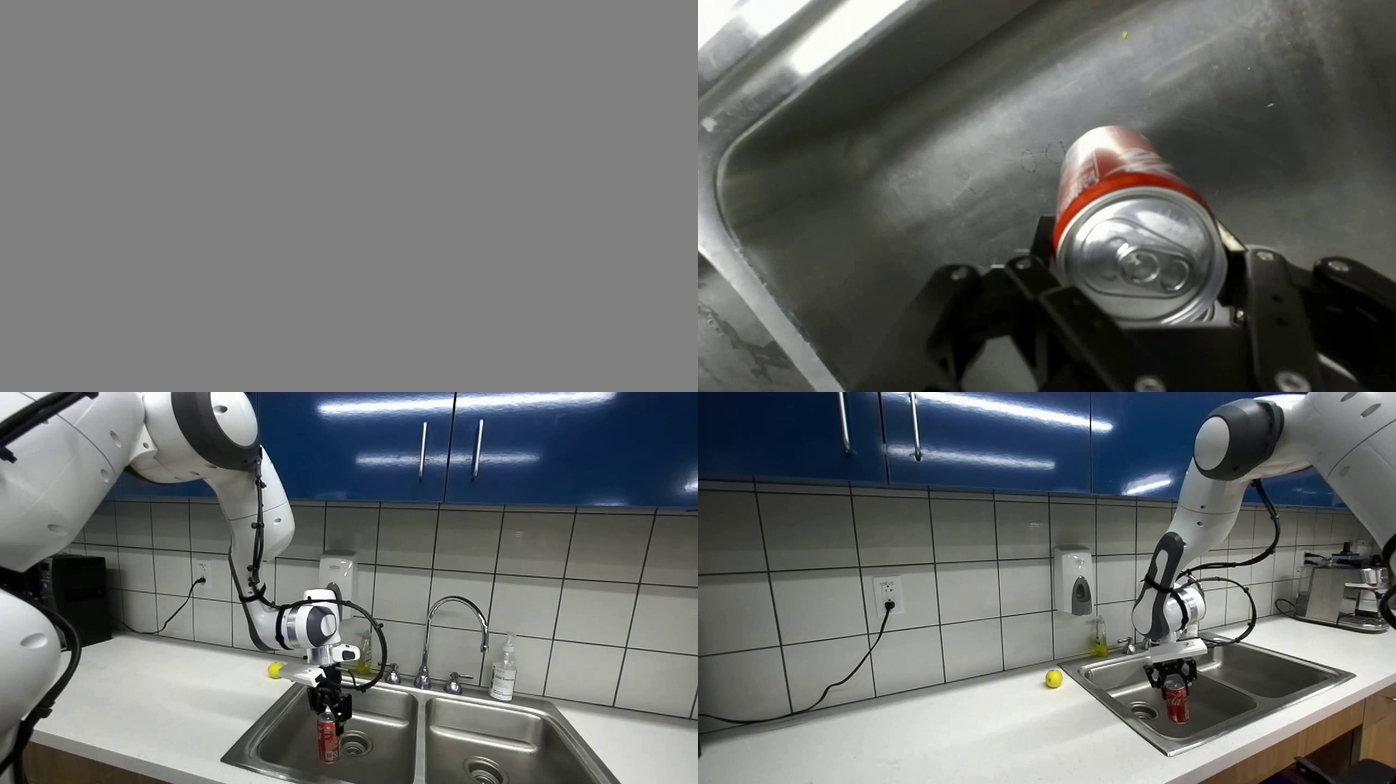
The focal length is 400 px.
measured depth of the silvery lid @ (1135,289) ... 13.8 cm
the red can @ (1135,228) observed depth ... 13.5 cm
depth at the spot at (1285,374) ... 7.2 cm
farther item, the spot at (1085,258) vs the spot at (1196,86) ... the spot at (1196,86)
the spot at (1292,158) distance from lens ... 26.5 cm
